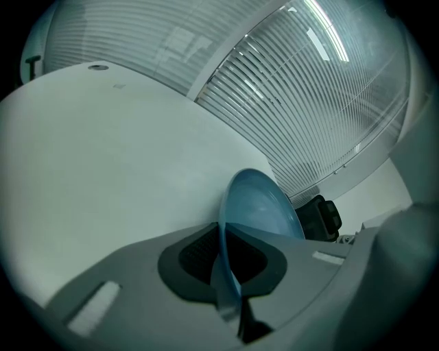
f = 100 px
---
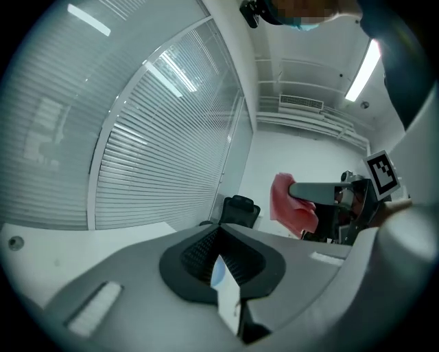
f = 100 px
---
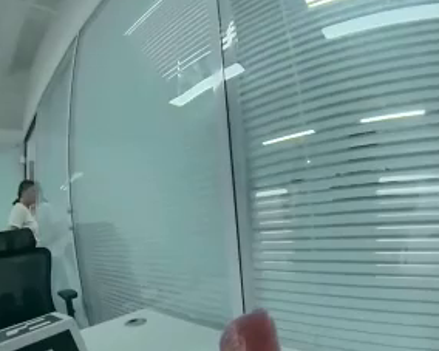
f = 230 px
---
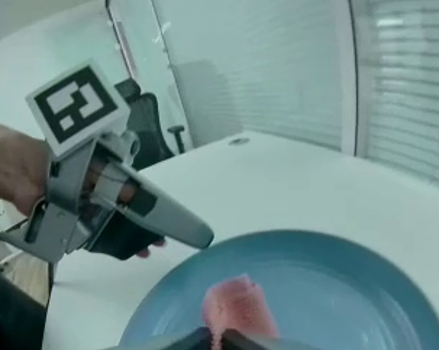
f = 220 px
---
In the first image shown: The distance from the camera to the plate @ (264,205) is twenty centimetres.
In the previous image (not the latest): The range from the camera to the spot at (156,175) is seventy-two centimetres.
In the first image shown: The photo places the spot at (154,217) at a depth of nine centimetres.
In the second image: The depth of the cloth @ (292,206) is fifteen centimetres.
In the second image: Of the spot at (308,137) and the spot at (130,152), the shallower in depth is the spot at (130,152).
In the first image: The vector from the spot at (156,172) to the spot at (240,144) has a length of twenty-eight centimetres.
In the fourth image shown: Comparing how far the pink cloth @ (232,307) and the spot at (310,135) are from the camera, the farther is the spot at (310,135).
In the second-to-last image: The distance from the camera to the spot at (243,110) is fifty-five centimetres.
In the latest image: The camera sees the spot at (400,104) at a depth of thirty-three centimetres.
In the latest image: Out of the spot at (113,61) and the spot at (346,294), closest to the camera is the spot at (346,294).
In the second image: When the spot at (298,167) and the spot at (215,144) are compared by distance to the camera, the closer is the spot at (215,144).
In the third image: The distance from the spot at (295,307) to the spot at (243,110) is forty-five centimetres.
